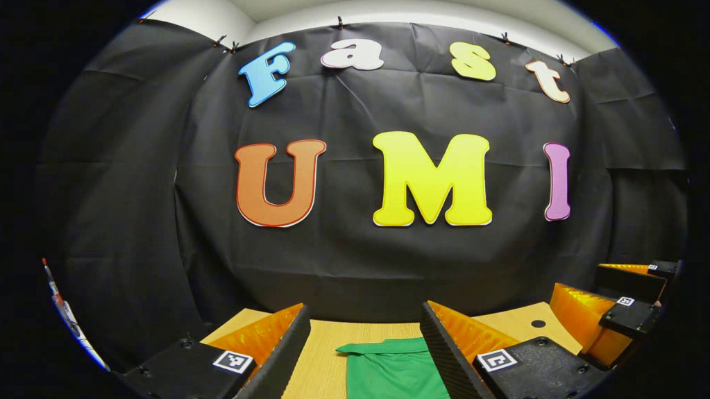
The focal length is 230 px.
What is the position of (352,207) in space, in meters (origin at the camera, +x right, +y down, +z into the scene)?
(-0.007, 0.022, 0.566)

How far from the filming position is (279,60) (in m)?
0.645

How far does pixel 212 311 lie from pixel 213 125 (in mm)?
717

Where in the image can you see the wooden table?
[320,393]

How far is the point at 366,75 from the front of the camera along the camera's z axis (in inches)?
23.84

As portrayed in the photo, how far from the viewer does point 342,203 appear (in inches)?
22.45

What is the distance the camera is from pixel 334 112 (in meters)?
0.605

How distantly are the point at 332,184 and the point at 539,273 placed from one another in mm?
702

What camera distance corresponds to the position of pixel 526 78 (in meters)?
0.543

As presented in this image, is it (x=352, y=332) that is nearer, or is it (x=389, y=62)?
(x=352, y=332)

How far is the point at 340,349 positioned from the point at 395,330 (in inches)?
7.06

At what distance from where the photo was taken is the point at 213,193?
1.905ft

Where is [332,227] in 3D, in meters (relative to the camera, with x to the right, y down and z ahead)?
(-0.060, 0.081, 0.568)

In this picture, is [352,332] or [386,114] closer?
[352,332]

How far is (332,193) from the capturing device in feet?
1.893

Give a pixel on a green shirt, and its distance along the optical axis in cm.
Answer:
[394,377], 29.3 cm

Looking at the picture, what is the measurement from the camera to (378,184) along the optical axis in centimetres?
56.2

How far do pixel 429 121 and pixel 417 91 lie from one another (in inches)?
5.12
